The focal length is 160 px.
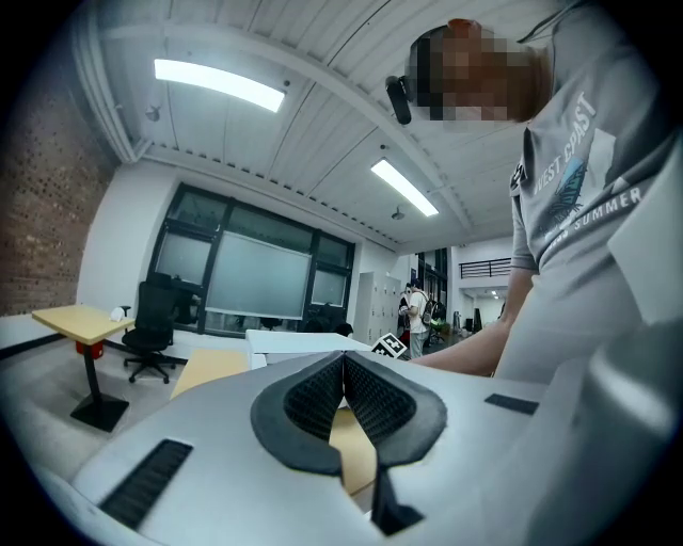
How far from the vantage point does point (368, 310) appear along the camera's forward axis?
9.549ft

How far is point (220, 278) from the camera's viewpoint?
2.172 meters

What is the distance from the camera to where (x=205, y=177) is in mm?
1751

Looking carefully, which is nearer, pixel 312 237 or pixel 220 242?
pixel 220 242

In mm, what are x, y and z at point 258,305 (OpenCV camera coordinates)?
(-1425, 525, 2518)

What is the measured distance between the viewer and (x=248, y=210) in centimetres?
250.1

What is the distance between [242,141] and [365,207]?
7.067ft

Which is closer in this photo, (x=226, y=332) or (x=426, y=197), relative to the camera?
(x=426, y=197)

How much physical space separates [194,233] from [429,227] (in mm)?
4276

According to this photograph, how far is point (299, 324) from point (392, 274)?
2493 millimetres

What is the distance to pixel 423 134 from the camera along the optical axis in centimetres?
124.7

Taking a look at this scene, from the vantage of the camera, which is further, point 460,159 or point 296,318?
point 296,318

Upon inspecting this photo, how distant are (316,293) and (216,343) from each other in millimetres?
1921

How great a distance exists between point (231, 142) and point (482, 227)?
14.136 feet

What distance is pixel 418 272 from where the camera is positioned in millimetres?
4441

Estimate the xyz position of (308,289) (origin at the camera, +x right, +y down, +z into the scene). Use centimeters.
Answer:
(-65.4, 28.7, 302.9)

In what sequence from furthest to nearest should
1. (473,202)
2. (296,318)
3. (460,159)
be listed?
(296,318) → (473,202) → (460,159)

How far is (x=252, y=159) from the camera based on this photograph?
1.789 metres

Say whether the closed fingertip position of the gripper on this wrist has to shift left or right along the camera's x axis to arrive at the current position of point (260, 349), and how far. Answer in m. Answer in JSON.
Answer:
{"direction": "left", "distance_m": 0.255}

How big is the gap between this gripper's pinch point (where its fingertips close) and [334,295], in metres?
3.301

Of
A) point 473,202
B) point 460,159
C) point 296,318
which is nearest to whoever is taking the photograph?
point 460,159

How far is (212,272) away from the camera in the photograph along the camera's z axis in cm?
210.7

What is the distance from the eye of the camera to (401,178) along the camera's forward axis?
151.8 cm

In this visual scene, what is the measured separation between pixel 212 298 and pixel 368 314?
2634 mm

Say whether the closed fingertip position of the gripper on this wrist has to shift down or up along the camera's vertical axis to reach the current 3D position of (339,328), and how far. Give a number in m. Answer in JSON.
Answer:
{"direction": "down", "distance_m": 0.523}

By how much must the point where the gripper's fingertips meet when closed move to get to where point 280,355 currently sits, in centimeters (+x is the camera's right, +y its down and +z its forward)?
(-19.5, 18.8, 32.2)

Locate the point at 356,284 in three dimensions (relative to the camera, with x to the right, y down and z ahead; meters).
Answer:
(0.287, 0.202, 3.341)
